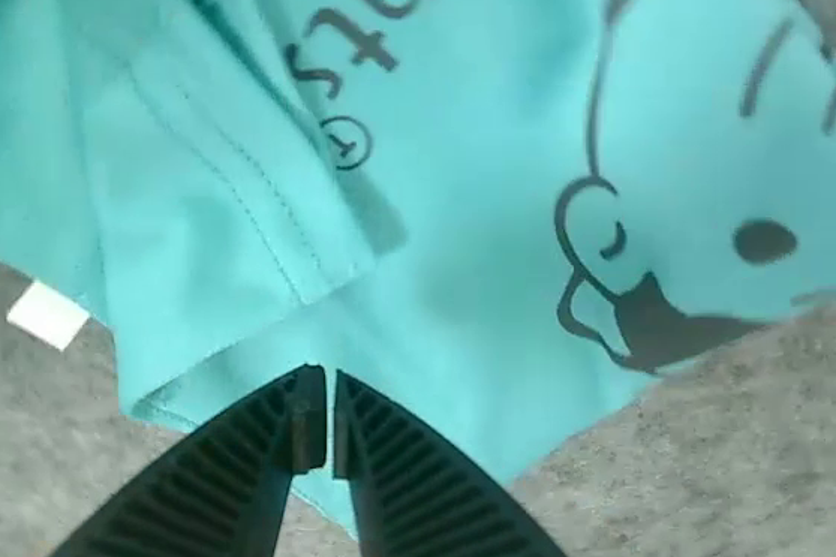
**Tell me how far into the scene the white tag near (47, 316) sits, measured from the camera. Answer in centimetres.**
Close to 19.0 centimetres.

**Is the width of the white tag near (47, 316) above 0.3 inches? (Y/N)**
Y.

